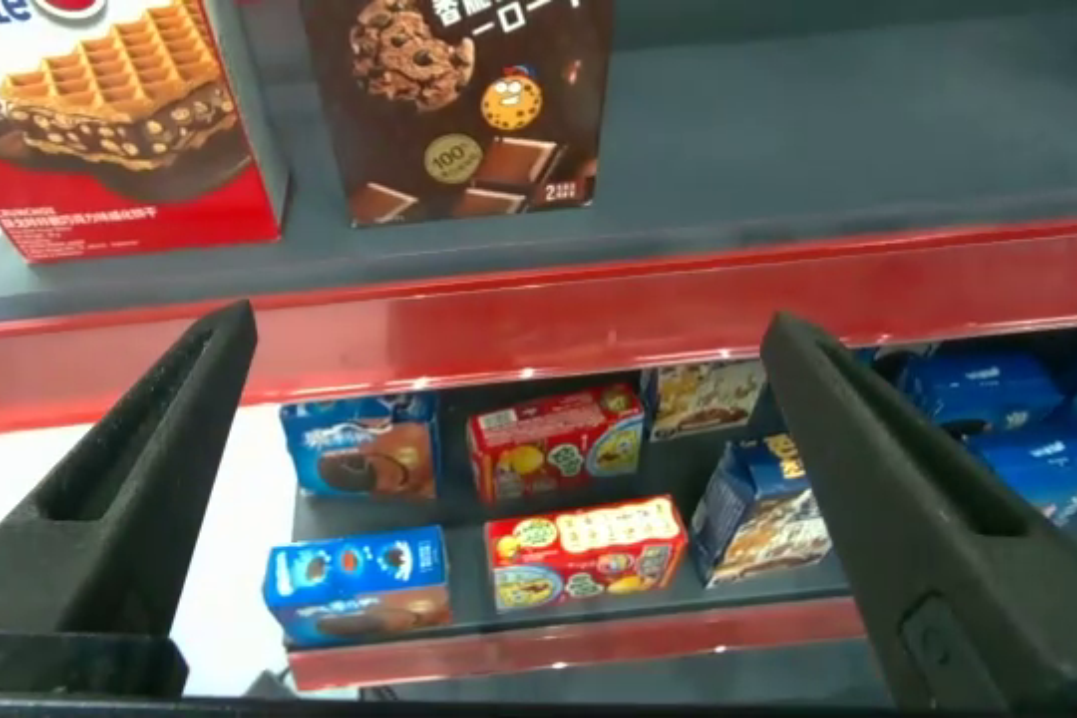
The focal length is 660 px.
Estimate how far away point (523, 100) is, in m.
0.21
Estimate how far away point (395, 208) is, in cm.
23.5
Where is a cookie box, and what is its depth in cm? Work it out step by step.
Position in the image: (455, 100)
Edge pixels: (326, 113), (603, 113)
Span in pixels = 603 - 326 = 277 px
Physical span ≈ 9.0 cm
Distance from the camera = focal length × physical span / span in pixels = 660 × 9.0 / 277 = 21.4 cm
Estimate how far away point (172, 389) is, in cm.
10.0
